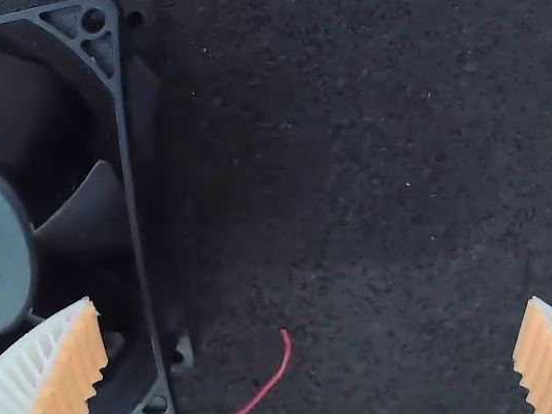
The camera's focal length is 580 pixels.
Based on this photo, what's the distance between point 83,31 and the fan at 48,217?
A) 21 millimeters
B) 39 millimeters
B)
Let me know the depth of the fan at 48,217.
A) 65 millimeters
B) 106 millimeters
B)
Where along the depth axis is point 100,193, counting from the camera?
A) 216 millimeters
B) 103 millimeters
B)
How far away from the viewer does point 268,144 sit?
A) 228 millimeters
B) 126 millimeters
B)
